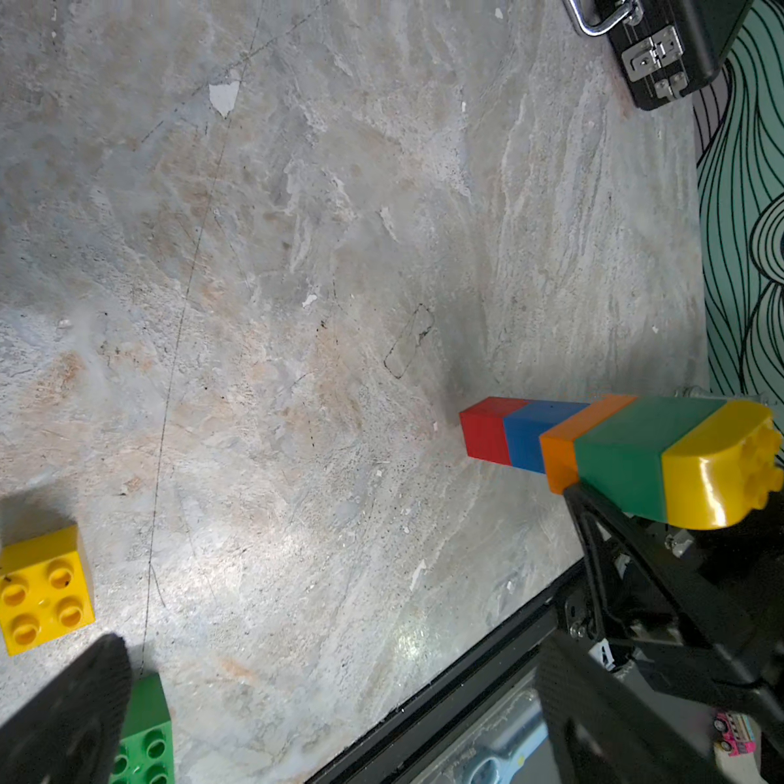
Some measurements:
Along the tool axis, the yellow brick located at 37,583 sits beyond the tool tip by 0.067 m.
Along the tool axis, the green square brick located at 621,450 sits beyond the tool tip by 0.111 m.
Along the tool axis, the blue brick located at 538,415 sits beyond the tool tip by 0.180 m.
To line up with the yellow brick located at 37,583, the gripper must shift left.
